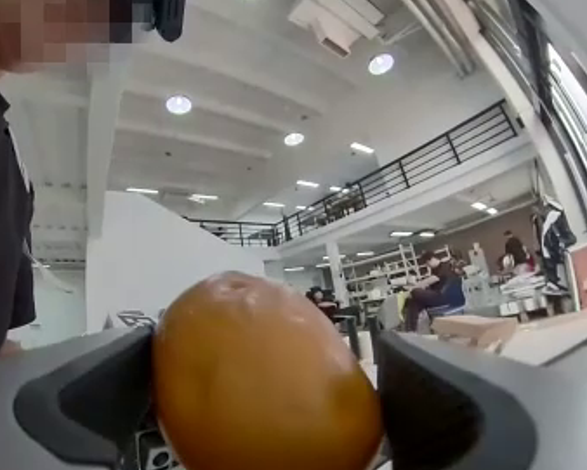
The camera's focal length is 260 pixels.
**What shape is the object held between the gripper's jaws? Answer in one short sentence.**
It is rounded, roughly like an egg.

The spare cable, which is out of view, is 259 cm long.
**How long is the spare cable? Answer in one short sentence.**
The spare cable is 259 cm long.

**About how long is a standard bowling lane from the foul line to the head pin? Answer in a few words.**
About 18 metres (60 feet)

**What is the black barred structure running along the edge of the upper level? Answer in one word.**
Railing

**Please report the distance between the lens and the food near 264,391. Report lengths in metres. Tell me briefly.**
The depth is 0.06 m.

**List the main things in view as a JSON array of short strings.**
["orange-brown rounded object", "gripper jaws", "people", "balcony railing", "ceiling lights", "shelves", "white wall"]

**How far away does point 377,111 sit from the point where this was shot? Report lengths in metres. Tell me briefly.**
It's roughly 5.54 m from the lens.

